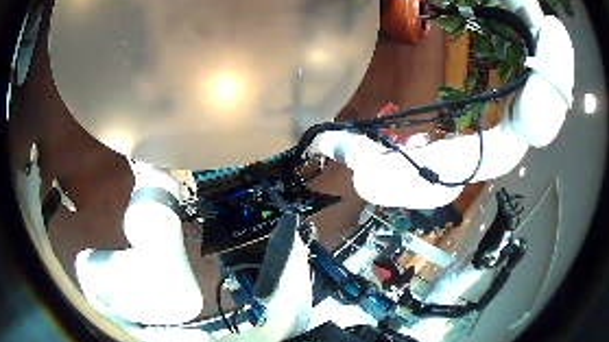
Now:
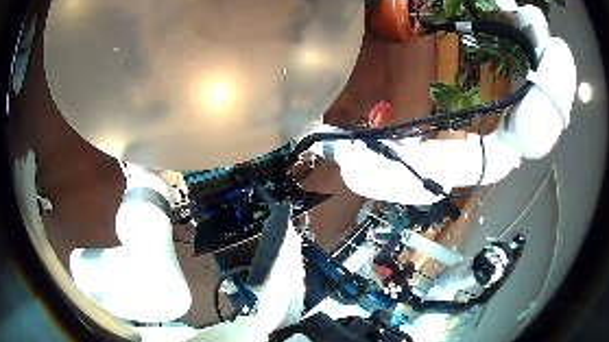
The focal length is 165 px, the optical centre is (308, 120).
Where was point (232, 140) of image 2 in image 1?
[242, 139]
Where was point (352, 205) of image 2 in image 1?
[354, 205]
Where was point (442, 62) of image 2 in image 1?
[451, 64]
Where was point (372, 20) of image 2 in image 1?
[384, 19]
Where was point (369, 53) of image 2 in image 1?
[379, 52]
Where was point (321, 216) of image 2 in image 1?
[323, 214]
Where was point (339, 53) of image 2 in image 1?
[353, 50]
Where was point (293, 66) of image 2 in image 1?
[307, 62]
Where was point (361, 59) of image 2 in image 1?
[374, 60]
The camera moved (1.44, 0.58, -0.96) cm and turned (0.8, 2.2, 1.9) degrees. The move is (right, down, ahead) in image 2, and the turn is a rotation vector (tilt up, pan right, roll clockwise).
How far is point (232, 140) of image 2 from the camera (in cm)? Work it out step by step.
Match in image 1: (242, 139)
Lens distortion: small
Without the rotation = (242, 139) rotated by (-0.8, -2.2, -1.9) degrees = (235, 144)
Shift in y = 144 - 140 = 4 px, too small to triangulate
Depth ~ 32.2 cm
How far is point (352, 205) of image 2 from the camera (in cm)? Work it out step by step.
Match in image 1: (354, 205)
Lens distortion: too large to triangulate
Depth ~ 250.9 cm
